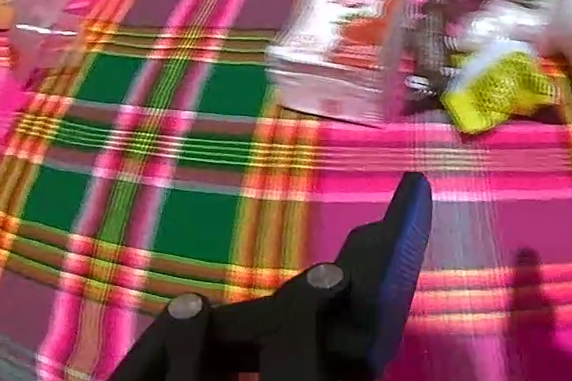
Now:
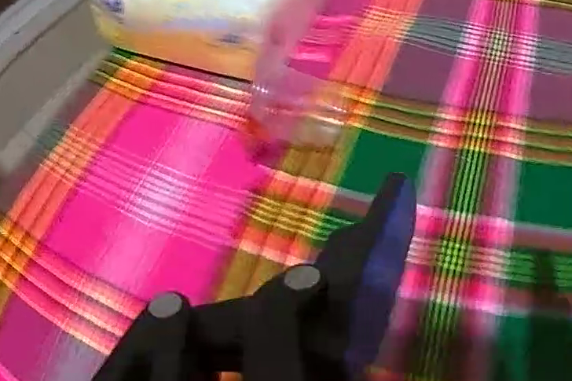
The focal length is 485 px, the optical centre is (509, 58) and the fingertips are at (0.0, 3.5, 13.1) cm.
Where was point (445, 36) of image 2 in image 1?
out of view
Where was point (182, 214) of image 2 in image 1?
out of view
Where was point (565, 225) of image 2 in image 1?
[238, 113]
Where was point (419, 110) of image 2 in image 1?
[145, 33]
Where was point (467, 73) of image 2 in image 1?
out of view
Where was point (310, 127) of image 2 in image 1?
[64, 57]
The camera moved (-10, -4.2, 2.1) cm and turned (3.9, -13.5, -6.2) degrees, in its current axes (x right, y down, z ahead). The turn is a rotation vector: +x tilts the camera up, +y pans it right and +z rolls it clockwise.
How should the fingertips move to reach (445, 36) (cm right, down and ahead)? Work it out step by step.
In image 1: out of view, so can't triangulate
Depth by eye ~ 28.1 cm
Right of the camera = (x - centre x) * depth / focal length = (445 - 509) * 28.1 / 485 = -3.7 cm
Down from the camera = (y - centre y) * depth / focal length = (36 - 58) * 28.1 / 485 = -1.3 cm
Offset = (right, down, depth) - fingertips = (-3.7, -1.3, 28.1) - (0.0, 3.5, 13.1) = (-3.7, -4.8, 15.0) cm
Is that point where the fingertips would close? no
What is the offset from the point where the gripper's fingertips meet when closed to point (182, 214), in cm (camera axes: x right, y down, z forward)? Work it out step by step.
In image 1: out of view, so can't triangulate
Depth by eye ~ 16.0 cm
Right of the camera ~ -13.6 cm
Down from the camera ~ 6.5 cm
Offset = (right, down, depth) - fingertips = (-13.6, 6.5, 16.0) - (0.0, 3.5, 13.1) = (-13.6, 3.0, 2.9) cm
Is that point where the fingertips would close? no
